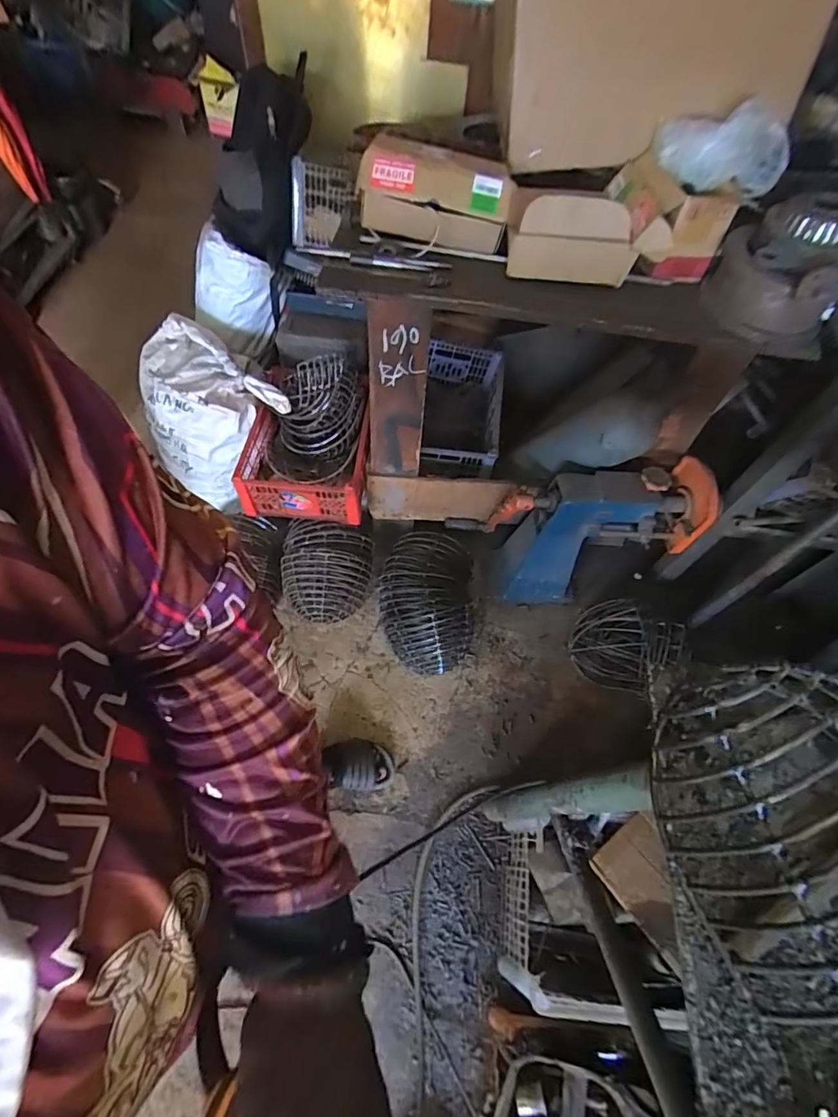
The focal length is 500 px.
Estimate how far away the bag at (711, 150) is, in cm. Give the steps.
Endpoints: (650, 150), (789, 150)
Actual size: about 25.3 cm
Size in the image = 789 - 650 = 139 px
Depth = focal length * actual size / size in the image = 500 * 25.3 / 139 = 91.0 cm
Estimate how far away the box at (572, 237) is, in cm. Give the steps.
Endpoints: (507, 254), (637, 254)
Actual size: about 23.4 cm
Size in the image = 637 - 507 = 130 px
Depth = focal length * actual size / size in the image = 500 * 23.4 / 130 = 90.0 cm
